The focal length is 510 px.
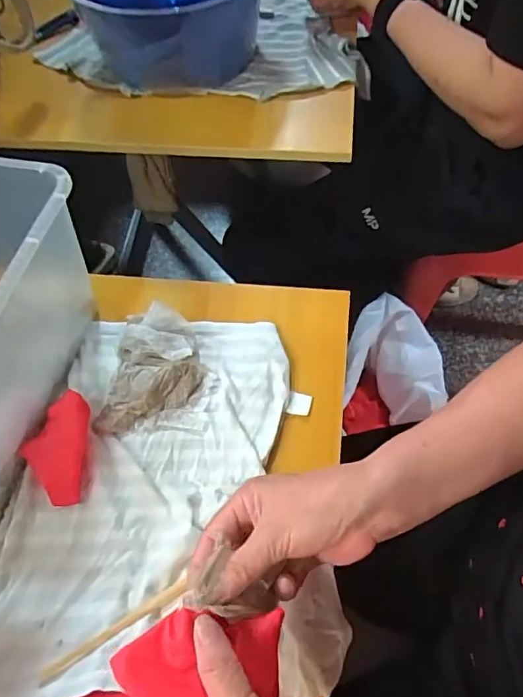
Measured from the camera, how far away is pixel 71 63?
645mm

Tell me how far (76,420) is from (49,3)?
64.0 centimetres

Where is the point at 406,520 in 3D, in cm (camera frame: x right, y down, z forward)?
(9.4, 11.1, 31.5)

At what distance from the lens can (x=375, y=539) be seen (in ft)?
1.023

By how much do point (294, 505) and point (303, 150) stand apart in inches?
15.54

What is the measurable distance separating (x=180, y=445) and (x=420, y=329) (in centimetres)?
57.2

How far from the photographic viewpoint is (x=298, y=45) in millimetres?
648

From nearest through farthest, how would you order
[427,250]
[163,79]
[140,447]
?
[140,447] < [163,79] < [427,250]

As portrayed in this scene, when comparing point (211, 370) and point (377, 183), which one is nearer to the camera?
point (211, 370)

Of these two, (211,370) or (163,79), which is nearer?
(211,370)

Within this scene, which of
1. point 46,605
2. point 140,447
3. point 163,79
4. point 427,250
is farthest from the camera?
point 427,250

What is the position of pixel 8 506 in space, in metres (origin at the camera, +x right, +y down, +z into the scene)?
(-0.200, 0.126, 0.415)

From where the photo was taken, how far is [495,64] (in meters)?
0.504

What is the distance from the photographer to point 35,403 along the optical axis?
442 millimetres

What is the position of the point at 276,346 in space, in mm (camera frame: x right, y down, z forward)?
(15, -1, 469)

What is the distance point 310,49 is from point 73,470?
55.7 cm

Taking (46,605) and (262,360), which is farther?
(262,360)

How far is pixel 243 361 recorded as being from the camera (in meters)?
0.467

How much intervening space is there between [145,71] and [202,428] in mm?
415

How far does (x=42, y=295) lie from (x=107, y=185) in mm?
741

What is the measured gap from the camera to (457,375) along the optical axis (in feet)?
3.219

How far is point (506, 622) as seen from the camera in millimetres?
351

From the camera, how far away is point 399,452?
316 mm
